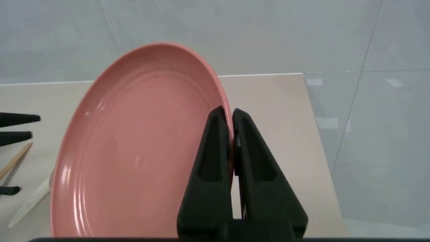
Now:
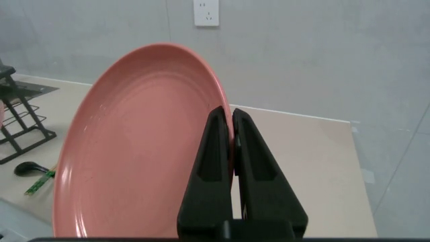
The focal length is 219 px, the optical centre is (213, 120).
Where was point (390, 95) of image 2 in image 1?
[335, 39]
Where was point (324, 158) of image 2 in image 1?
[279, 112]
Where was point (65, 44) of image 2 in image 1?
out of view
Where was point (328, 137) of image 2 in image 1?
[283, 91]
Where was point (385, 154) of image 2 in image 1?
[340, 98]
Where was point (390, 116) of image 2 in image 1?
[338, 60]
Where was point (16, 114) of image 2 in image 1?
out of view
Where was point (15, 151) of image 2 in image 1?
out of view
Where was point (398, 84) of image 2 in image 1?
[341, 26]
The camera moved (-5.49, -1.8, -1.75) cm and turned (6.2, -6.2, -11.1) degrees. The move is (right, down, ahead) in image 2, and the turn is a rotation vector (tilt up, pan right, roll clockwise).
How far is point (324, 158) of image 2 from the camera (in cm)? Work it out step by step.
In image 1: (279, 112)
Lens distortion: small
With the camera's turn undone = (279, 112) rotated by (-6.2, 6.2, 11.1) degrees = (304, 152)
Shift in x = 304 - 324 = -20 px
Pixels from centre = 304 - 213 = 91 px
Depth = (focal length * move right - pixels from centre * move ahead) / shift = (219 * (-5.49) - 91 * (-1.75)) / (-20) = (-1202.31 - (-159.25)) / (-20) = -1043.06 / (-20) = 52.2 cm
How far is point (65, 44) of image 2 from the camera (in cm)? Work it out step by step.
In image 1: out of view, so can't triangulate
Depth ~ 105.8 cm
